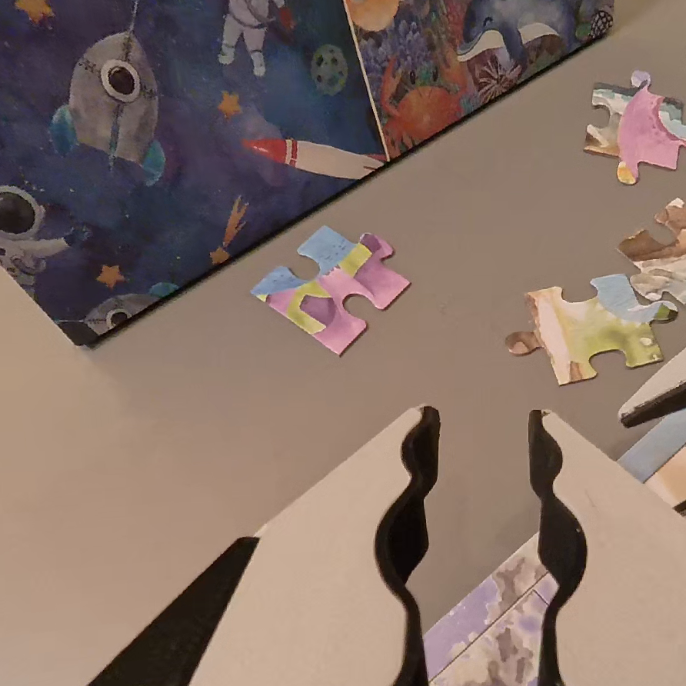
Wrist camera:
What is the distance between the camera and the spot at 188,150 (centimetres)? 26 centimetres.
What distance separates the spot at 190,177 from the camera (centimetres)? 26 centimetres.
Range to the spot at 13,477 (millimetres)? 244 millimetres.
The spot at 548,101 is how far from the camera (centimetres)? 32 centimetres.
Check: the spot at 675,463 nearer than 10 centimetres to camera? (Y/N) N.
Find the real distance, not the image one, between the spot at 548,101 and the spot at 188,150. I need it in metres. 0.17 metres.
